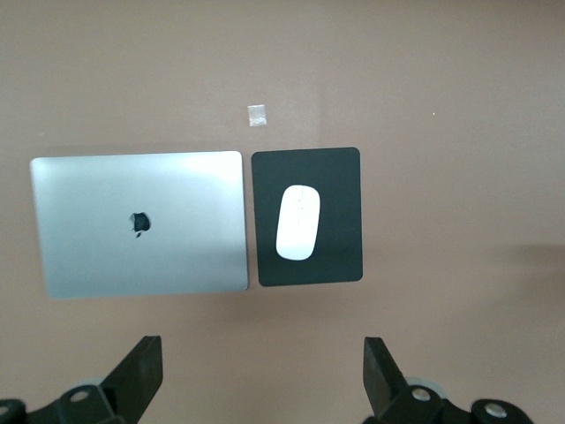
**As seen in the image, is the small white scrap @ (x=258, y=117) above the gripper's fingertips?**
Yes.

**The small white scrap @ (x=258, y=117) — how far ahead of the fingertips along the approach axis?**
355 millimeters.

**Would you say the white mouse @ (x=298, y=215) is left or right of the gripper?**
The white mouse @ (x=298, y=215)? right.

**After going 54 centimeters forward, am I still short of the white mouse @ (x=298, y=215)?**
No

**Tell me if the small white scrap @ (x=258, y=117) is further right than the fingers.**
No

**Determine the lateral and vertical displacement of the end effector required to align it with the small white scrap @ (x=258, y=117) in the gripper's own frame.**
It's 30 millimeters to the left and 177 millimeters up.

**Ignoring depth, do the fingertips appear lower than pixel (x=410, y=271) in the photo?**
Yes.

